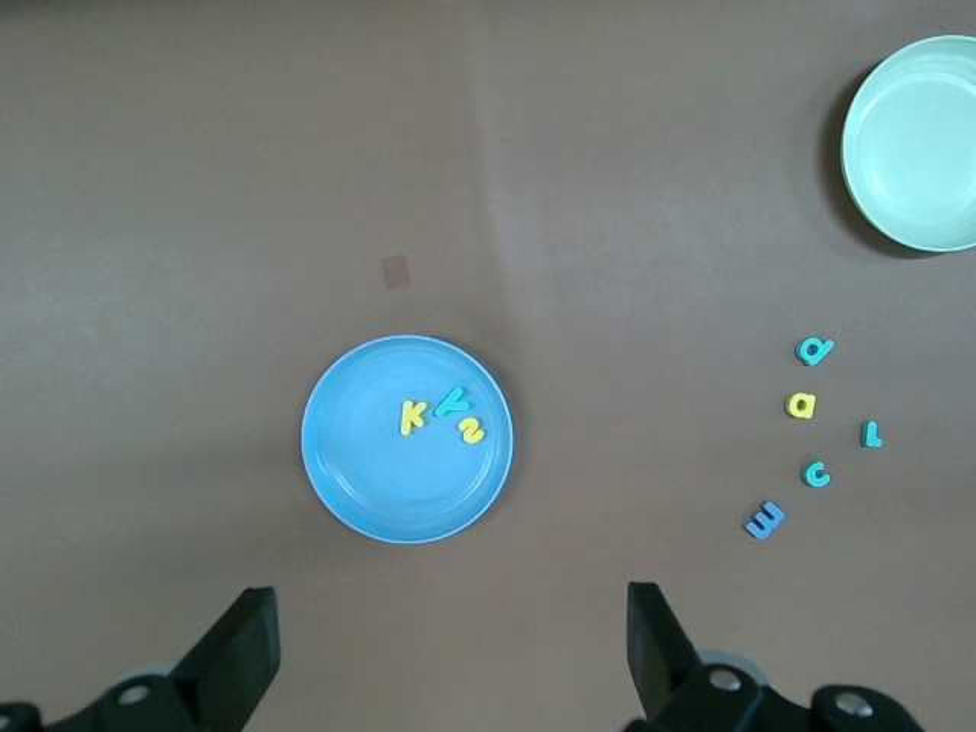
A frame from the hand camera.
Input: Ignore everything else; how wide is the blue plate at column 415, row 487?
Output: Approximately 20 cm
Input: How far from the camera would you say the blue plate at column 415, row 487 is?
Output: Approximately 57 cm
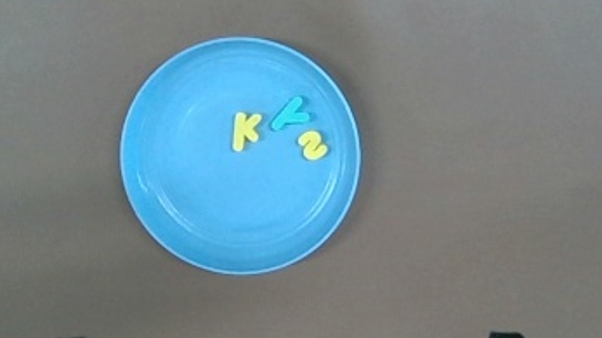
Input: How far from the camera would you say the blue plate at column 235, row 203 is?
Output: Approximately 57 cm
